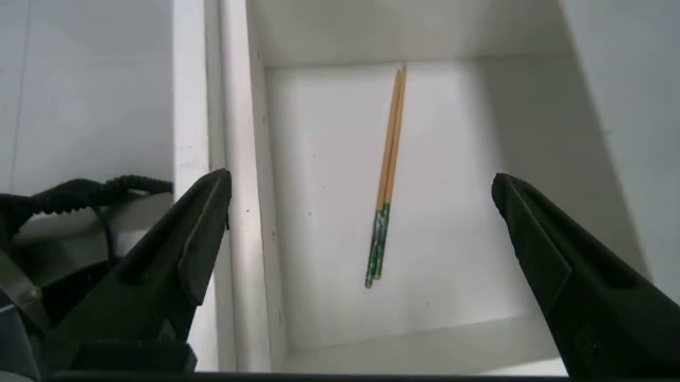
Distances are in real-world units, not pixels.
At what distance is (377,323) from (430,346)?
0.050 m

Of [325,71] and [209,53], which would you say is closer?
[209,53]

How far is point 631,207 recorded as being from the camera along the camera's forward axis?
0.516ft

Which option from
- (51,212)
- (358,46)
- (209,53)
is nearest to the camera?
(209,53)

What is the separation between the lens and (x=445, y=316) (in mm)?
322

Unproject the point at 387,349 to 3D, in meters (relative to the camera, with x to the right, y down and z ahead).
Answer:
(0.043, 0.136, 0.298)

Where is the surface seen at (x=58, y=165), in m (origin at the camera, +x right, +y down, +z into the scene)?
(-0.575, -0.055, 0.711)

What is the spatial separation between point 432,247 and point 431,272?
2.4 centimetres

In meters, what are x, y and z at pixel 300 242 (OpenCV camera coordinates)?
(-0.037, 0.050, 0.339)

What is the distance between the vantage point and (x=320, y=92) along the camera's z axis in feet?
1.231

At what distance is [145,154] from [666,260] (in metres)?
0.792

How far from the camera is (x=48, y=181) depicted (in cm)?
70.9

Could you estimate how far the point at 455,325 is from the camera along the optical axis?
1.050ft

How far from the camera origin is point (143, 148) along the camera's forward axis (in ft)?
2.360

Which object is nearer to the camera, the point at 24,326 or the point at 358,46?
the point at 24,326

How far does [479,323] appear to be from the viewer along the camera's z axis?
32.1 cm

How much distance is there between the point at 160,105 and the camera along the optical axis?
0.745 metres

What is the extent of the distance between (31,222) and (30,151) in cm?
37.1

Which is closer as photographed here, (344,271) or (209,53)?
(209,53)

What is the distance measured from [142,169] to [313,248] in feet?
1.782

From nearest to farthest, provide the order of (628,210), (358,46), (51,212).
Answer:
1. (628,210)
2. (358,46)
3. (51,212)

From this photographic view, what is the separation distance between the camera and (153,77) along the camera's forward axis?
759mm

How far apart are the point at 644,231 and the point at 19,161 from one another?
3.191ft
